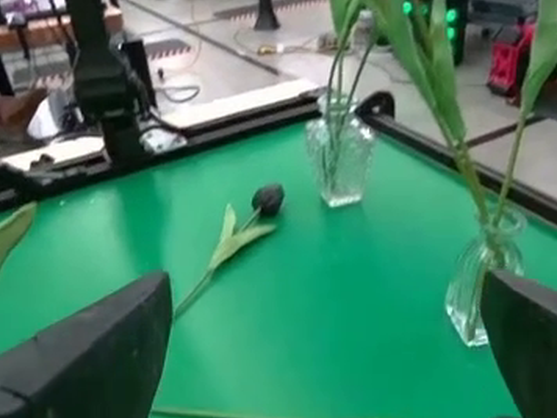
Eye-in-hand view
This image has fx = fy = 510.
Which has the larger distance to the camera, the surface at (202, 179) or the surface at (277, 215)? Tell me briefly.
The farther one is the surface at (202, 179).
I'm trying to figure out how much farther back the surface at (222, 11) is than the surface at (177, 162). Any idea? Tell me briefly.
4369mm more distance.
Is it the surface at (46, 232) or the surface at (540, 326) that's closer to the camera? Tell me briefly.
The surface at (540, 326) is closer.
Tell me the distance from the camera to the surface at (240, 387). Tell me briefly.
That's 428mm.
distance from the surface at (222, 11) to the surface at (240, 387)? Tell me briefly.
Somewhere around 5231mm.
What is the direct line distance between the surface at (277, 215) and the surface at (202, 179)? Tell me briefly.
approx 159mm
